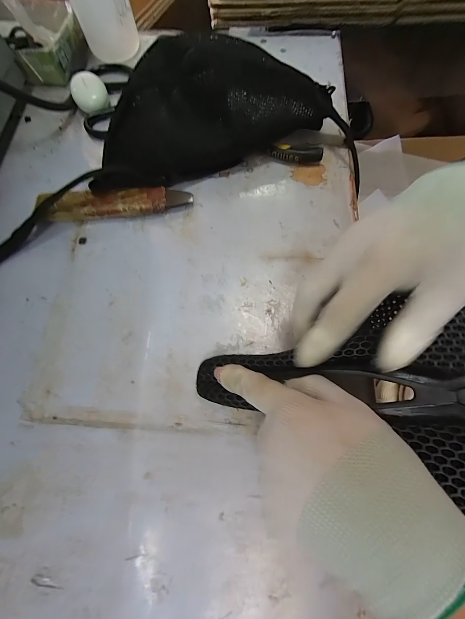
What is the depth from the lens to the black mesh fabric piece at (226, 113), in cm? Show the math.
Edges: (112, 114), (333, 90)
True size across the view ≈ 26.4 cm
Apparent size = √((333 - 112)² + (114 - 90)²) = 222 px
Focal length ≈ 260 px
Depth = focal length · true size / apparent size = 260 · 26.4 / 222 = 30.9 cm
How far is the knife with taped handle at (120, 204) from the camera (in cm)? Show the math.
Edges: (51, 208), (193, 199)
True size across the view ≈ 17.1 cm
Apparent size = √((193 - 51)² + (208 - 199)²) = 142 px
Depth = focal length · true size / apparent size = 260 · 17.1 / 142 = 31.3 cm
